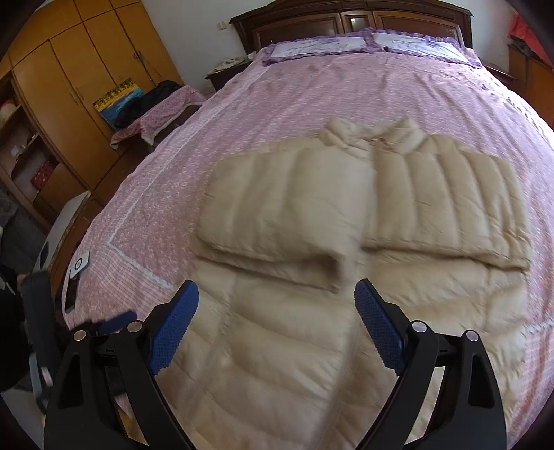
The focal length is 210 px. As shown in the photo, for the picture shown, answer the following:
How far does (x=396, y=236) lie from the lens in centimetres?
18.9

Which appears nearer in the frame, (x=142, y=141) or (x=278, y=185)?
(x=278, y=185)

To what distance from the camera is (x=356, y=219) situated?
0.626 feet

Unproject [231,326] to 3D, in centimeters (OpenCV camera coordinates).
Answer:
(-4.6, 10.8, 21.2)

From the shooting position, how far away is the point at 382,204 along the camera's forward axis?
0.211 metres

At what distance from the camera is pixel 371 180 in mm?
218

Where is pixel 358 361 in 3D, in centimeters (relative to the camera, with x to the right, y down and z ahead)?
(7.3, 11.5, 14.7)

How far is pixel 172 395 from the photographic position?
0.168 metres

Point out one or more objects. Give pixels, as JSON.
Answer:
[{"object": "headboard", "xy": [346, 21]}]

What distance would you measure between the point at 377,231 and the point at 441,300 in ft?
0.326

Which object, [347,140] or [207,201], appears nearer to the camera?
[207,201]

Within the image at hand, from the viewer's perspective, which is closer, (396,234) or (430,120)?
(396,234)

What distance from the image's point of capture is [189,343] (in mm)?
208

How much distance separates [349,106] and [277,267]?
1.497 ft

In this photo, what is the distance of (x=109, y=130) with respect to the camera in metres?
1.309

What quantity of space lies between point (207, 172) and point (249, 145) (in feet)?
0.367

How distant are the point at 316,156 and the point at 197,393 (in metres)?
0.286

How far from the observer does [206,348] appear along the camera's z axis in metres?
0.202
